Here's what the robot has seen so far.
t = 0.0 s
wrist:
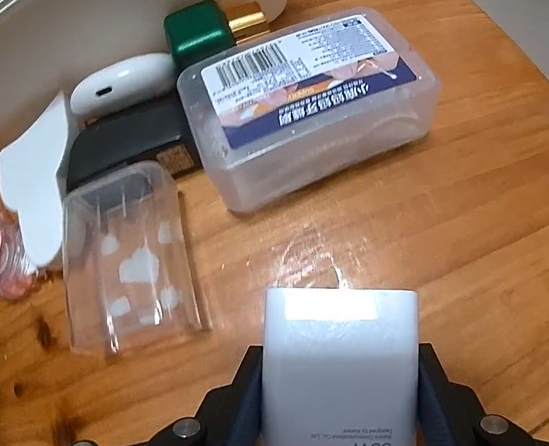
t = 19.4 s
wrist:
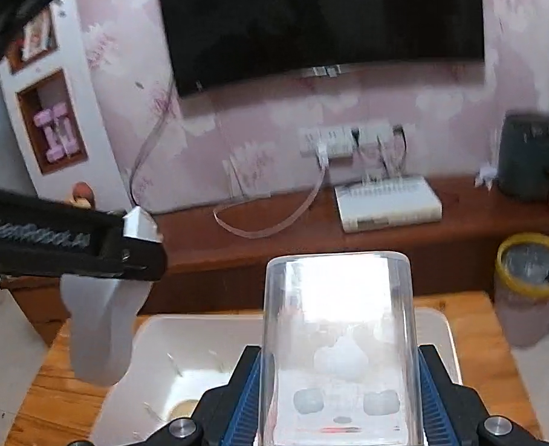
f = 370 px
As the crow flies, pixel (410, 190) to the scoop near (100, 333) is 1192 millimeters.
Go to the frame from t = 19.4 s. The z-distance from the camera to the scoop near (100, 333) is 149 millimeters.
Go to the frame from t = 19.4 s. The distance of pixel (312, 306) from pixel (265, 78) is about 1207 millimeters.
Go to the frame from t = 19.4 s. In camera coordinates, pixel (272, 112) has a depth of 1308 millimeters.
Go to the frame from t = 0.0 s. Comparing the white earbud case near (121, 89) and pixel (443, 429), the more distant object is the white earbud case near (121, 89).
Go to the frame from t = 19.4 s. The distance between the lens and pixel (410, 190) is 1202 millimeters.
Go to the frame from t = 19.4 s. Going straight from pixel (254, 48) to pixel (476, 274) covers 1061 millimeters.
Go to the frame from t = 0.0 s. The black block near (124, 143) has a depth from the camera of 140 millimeters.
